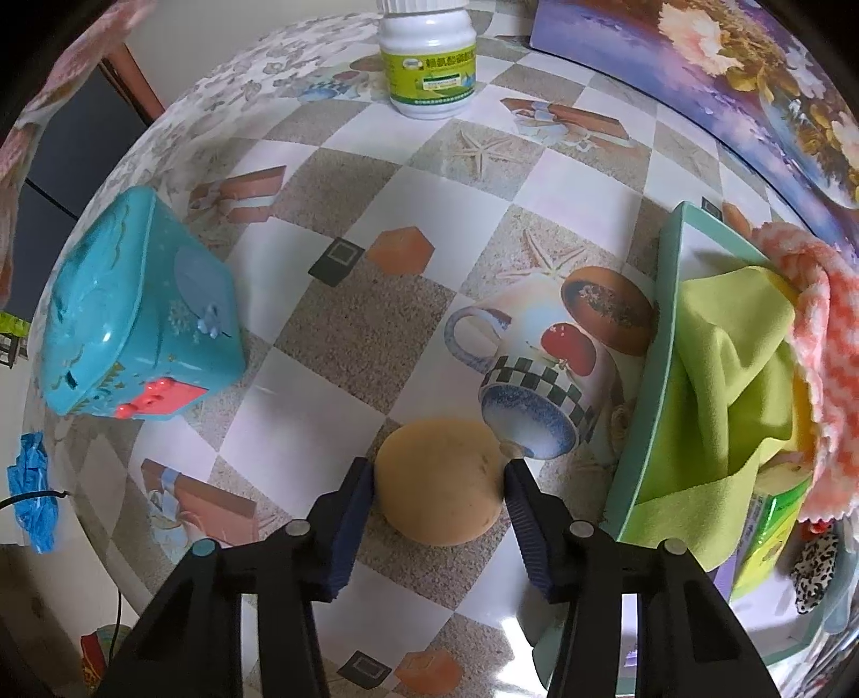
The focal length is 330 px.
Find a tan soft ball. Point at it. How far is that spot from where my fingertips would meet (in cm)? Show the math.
Where the fingertips would meet: at (437, 468), depth ~ 12.9 cm
Tan soft ball: at (439, 471), depth ~ 10.6 cm
Ahead = object depth - fingertip depth = 10.6 - 12.9 = -2.3 cm
Right of the fingertips ~ 0.1 cm
Down from the fingertips ~ -0.6 cm
Total distance = sqrt(ahead**2 + right**2 + down**2) = sqrt((-2.3)**2 + 0.1**2 + (-0.6)**2) = 2.4 cm
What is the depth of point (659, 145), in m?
0.16
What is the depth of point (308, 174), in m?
0.16
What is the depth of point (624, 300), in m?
0.14
